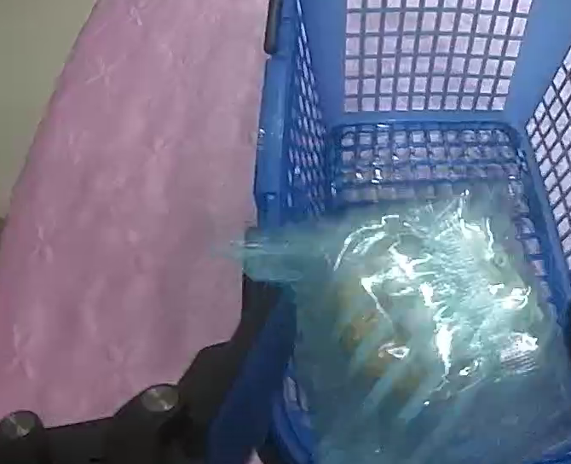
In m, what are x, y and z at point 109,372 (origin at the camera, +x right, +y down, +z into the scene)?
(-0.100, 0.078, 0.272)

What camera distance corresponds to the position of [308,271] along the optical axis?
10.2 centimetres

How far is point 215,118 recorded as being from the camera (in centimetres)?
35.3

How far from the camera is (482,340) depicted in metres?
0.09

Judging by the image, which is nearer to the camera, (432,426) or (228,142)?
(432,426)

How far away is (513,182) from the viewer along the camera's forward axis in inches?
12.00

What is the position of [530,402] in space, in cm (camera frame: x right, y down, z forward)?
(4.3, 3.3, 8.5)

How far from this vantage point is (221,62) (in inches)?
14.97

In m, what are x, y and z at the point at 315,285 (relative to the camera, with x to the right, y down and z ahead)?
(0.006, 0.010, 0.102)

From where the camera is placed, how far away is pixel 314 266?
0.10 metres

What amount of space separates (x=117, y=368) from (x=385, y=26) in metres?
0.24

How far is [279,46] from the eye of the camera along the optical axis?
0.671ft

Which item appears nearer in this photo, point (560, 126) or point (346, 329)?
point (346, 329)

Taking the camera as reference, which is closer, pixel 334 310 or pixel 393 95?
pixel 334 310

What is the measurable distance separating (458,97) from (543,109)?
5.7 cm

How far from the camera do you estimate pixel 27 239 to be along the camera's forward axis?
1.043 feet

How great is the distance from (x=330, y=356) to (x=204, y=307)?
19.3 centimetres

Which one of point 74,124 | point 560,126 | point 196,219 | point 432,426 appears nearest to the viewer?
point 432,426

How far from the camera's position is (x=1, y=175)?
929 mm

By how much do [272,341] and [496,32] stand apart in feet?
0.85

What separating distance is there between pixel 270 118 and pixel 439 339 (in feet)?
0.38

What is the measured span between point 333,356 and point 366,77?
245mm

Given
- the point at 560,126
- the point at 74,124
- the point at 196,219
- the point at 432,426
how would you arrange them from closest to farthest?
the point at 432,426, the point at 560,126, the point at 196,219, the point at 74,124
